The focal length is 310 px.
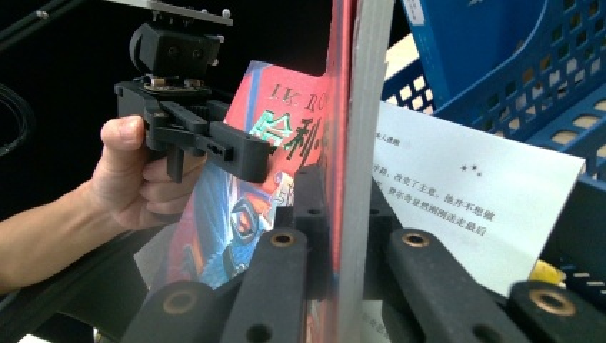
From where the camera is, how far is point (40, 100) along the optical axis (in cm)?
102.7

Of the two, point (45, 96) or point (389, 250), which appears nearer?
point (389, 250)

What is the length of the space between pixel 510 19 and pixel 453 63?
0.209 ft

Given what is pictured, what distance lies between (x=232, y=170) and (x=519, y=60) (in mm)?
221

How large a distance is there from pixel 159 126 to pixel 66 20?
1147 mm

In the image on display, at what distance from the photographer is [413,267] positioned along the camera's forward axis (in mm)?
64

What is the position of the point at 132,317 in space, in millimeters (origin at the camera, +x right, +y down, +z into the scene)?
(-240, 206, 435)

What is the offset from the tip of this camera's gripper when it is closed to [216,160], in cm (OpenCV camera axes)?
(-5.7, -1.5, 6.4)

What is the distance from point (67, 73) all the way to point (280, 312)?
1309mm

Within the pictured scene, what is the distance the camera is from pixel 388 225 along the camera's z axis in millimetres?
82

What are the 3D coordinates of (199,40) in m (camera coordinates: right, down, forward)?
(-0.074, -0.095, 0.222)

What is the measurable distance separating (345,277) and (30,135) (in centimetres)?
130.8

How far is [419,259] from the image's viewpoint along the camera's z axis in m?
0.067

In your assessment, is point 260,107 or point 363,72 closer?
point 363,72

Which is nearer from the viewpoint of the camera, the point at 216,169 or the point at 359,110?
the point at 359,110

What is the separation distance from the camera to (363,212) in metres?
0.070

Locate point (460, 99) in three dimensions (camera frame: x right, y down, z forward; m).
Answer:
(0.114, -0.052, 0.222)

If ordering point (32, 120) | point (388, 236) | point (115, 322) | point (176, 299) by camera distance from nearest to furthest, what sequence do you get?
point (176, 299)
point (388, 236)
point (115, 322)
point (32, 120)

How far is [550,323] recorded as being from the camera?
0.051m

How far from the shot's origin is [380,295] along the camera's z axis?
0.265 feet

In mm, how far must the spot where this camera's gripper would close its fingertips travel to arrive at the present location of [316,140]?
49

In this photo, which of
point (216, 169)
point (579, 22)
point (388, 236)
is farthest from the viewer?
point (579, 22)

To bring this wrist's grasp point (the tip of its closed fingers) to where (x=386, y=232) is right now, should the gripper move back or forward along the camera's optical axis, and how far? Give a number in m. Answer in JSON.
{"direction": "back", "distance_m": 0.030}

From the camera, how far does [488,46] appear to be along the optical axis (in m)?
0.268

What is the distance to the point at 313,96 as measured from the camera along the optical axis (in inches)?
6.56

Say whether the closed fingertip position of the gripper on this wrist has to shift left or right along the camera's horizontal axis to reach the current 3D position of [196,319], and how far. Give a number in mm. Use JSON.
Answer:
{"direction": "left", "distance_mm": 27}

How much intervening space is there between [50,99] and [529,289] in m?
1.351
